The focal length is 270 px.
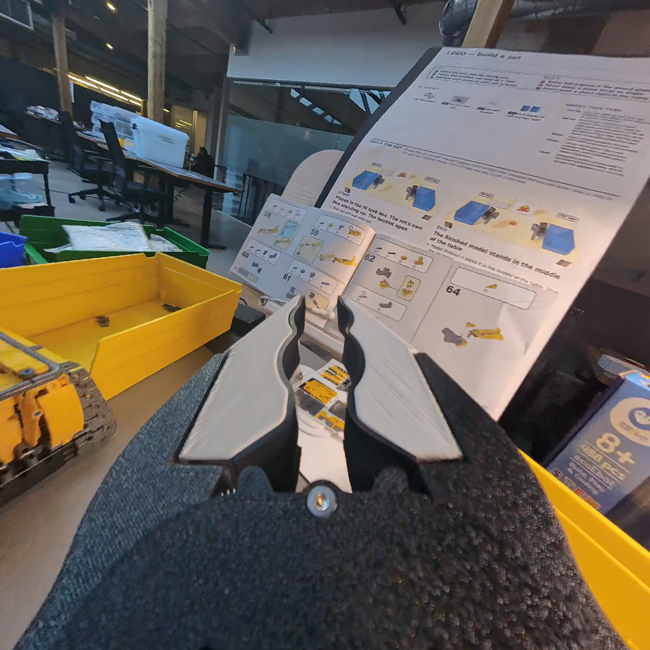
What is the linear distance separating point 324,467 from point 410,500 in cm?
32.7

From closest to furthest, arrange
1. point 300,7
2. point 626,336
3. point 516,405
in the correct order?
point 626,336
point 516,405
point 300,7

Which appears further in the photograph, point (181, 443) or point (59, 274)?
point (59, 274)

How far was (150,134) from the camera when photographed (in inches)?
130.33

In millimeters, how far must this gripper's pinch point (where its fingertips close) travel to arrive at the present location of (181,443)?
103

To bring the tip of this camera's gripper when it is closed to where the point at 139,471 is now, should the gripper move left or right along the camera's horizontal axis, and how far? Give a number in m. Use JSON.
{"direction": "left", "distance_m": 0.041}

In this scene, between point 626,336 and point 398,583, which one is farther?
point 626,336

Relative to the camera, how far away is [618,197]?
24.1 cm

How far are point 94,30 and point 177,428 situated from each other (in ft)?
27.191

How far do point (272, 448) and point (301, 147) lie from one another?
5.451 meters

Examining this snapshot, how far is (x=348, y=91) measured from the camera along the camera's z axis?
4.035m

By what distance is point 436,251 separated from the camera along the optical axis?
289 millimetres

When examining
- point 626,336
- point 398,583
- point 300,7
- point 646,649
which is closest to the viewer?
point 398,583

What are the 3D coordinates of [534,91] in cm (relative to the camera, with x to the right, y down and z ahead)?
(24.2, -26.9, 31.5)

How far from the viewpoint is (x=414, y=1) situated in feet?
10.262

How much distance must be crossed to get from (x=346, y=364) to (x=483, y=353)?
0.198 metres

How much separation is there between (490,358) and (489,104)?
305mm

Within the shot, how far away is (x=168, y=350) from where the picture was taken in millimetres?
409

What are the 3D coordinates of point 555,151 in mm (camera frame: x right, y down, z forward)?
(232, -174, 274)

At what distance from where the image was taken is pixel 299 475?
329 millimetres

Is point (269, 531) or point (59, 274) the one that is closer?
point (269, 531)

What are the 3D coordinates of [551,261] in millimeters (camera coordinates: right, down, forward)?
(206, -57, 248)

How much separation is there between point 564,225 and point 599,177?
5.7 centimetres

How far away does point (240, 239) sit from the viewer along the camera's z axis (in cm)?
437.0

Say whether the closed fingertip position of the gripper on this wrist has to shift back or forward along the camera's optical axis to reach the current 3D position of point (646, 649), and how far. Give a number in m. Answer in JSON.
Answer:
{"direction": "forward", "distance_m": 0.087}

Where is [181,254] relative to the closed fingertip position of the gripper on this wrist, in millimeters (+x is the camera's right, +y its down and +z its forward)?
(-324, -145, 466)

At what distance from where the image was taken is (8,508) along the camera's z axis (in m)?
0.229
